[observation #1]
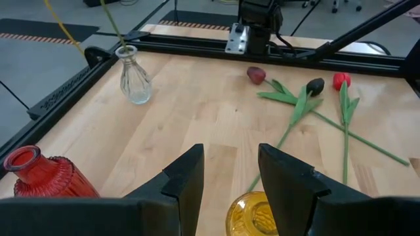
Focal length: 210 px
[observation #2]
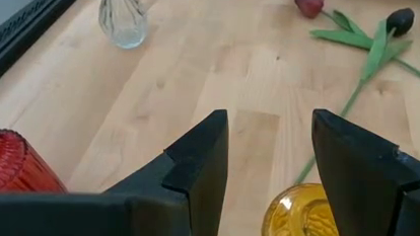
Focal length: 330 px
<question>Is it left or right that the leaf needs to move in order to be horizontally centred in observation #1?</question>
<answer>left</answer>
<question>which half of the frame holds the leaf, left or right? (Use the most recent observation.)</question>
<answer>right</answer>
